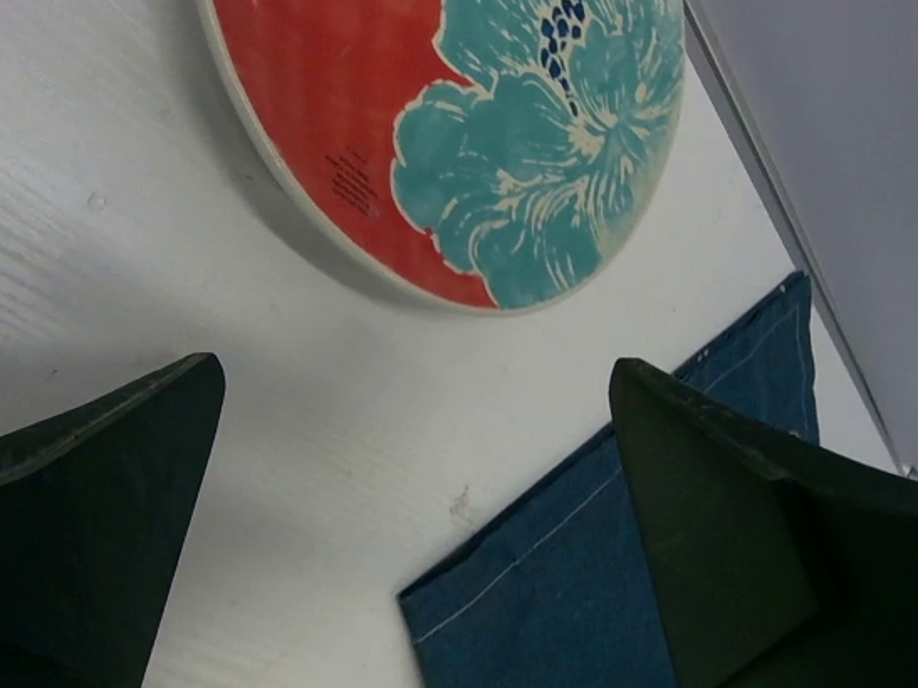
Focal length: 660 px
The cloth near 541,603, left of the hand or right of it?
Right
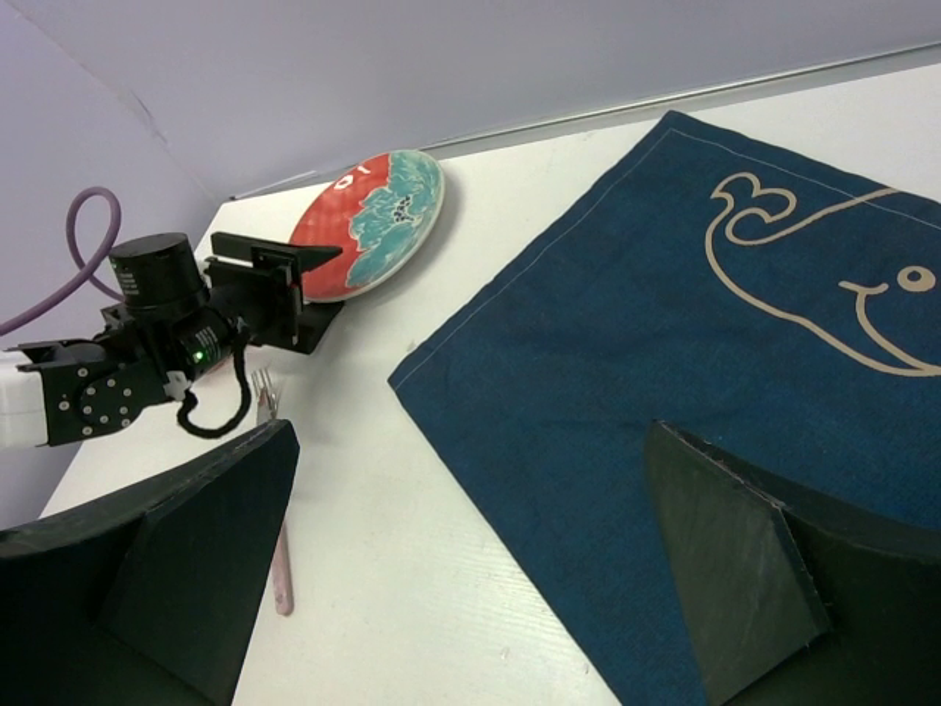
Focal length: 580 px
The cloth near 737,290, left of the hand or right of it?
Right
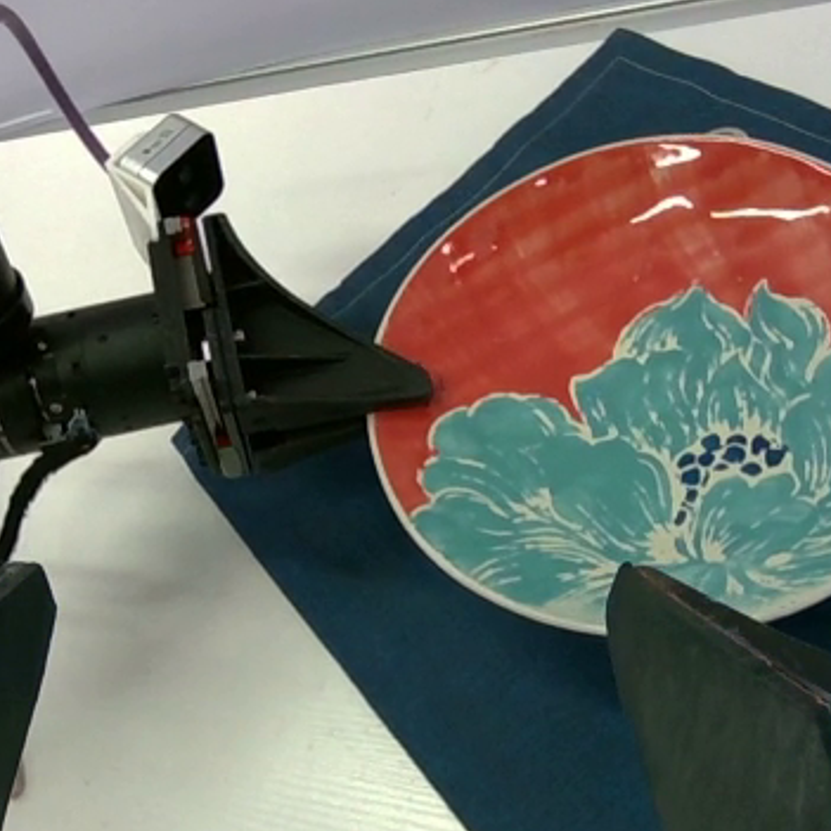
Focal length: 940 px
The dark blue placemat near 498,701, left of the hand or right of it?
Right
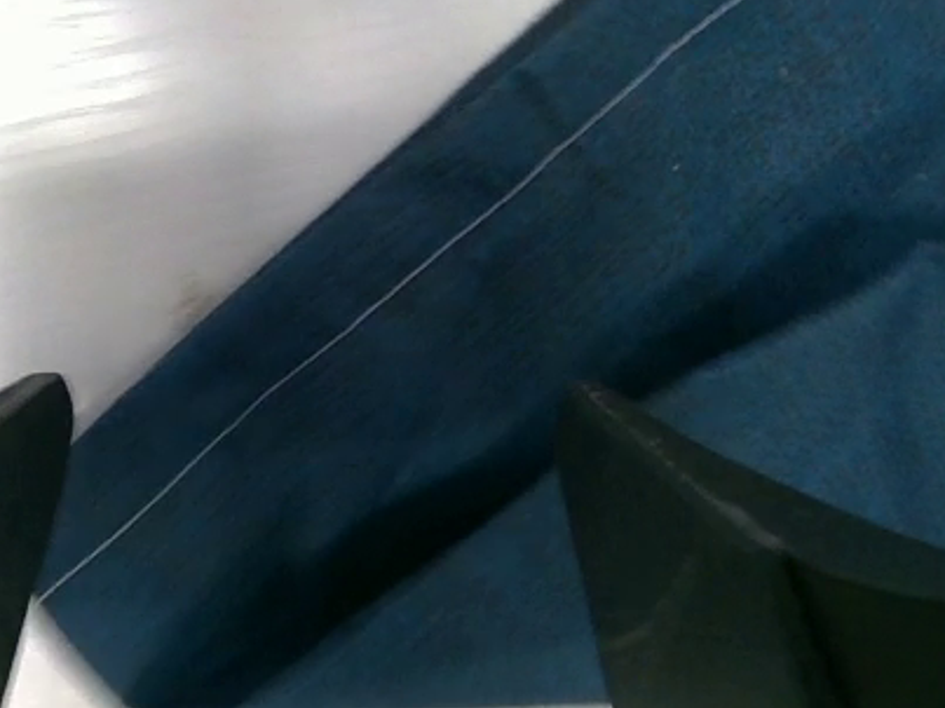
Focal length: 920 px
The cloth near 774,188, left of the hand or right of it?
Right
